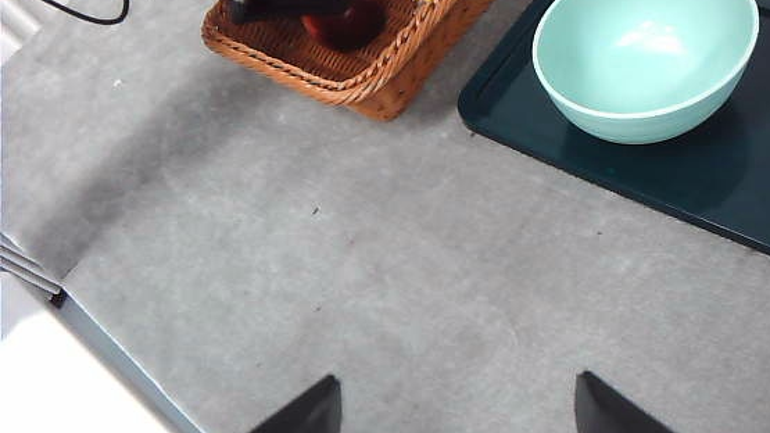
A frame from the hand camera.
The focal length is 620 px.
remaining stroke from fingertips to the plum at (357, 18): 0.400 m
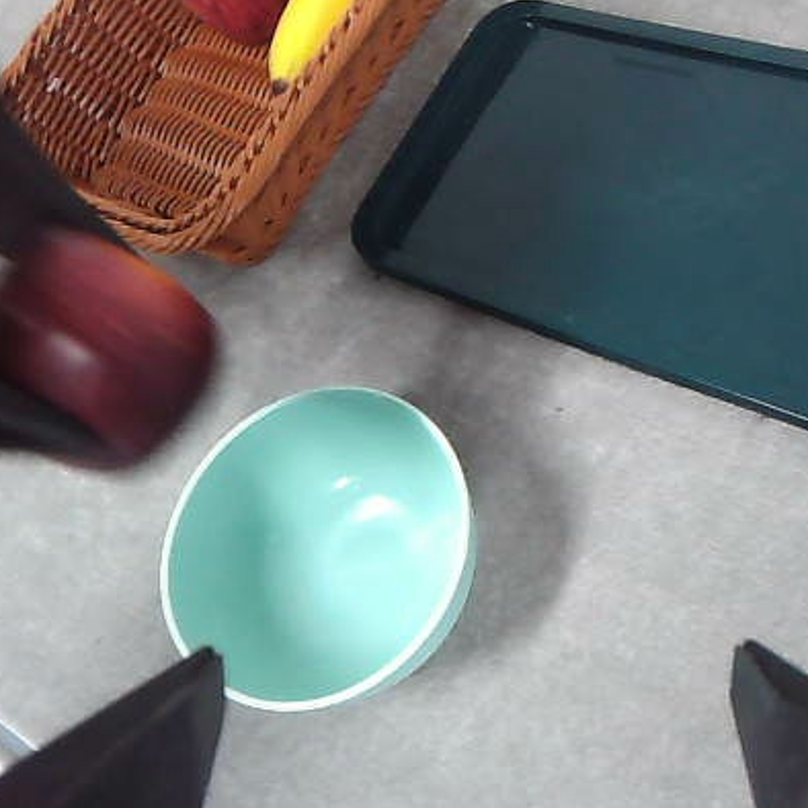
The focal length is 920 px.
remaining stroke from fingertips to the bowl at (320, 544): 0.234 m
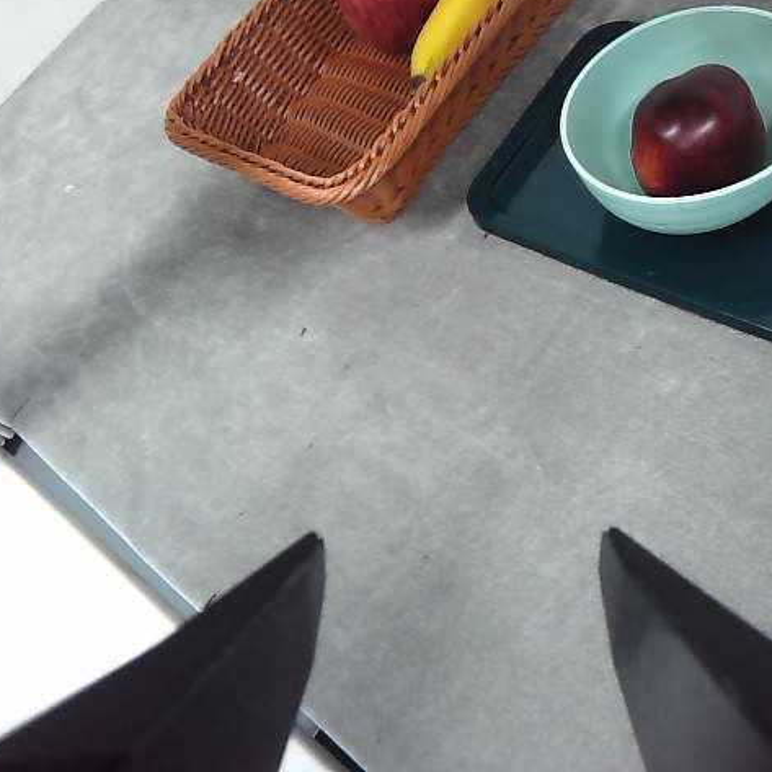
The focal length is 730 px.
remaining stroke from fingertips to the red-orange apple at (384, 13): 0.428 m
